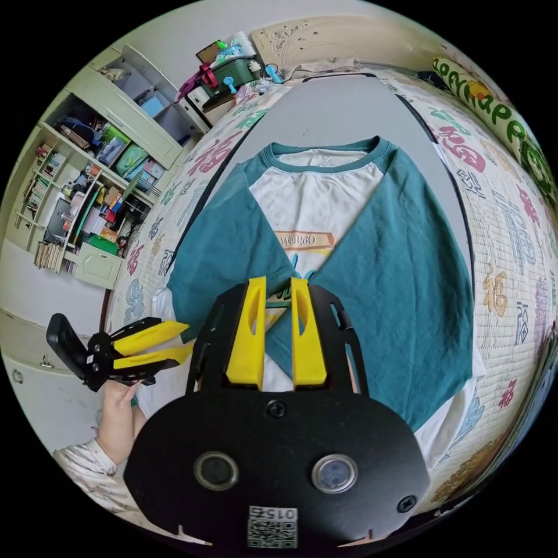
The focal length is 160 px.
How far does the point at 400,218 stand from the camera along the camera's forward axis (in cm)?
22.0

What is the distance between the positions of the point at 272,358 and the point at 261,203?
32.0cm

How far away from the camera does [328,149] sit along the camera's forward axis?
1.038 feet

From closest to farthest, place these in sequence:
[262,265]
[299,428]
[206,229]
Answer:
[299,428], [262,265], [206,229]

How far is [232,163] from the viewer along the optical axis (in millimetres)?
478

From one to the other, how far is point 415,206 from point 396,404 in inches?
12.70

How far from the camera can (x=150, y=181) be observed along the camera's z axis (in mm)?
2132

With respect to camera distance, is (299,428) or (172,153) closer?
(299,428)

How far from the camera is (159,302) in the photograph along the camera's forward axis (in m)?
0.425

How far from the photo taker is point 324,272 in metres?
0.247

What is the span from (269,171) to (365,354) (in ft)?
1.458

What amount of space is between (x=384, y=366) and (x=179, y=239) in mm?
612

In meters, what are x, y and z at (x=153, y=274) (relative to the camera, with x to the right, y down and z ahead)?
(-0.468, -0.038, 0.506)

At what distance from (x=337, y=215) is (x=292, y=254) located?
11.0 cm

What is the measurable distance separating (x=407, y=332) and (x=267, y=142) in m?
0.658

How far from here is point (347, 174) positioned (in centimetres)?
28.0

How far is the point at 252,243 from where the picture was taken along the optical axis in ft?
1.071

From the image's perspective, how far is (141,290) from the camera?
52.6cm

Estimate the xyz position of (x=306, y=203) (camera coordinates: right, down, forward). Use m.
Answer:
(0.054, -0.159, 0.301)

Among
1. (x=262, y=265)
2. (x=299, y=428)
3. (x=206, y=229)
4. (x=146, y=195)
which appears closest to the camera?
(x=299, y=428)

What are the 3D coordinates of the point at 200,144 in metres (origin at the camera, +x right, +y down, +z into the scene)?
(-0.533, -0.949, 0.802)
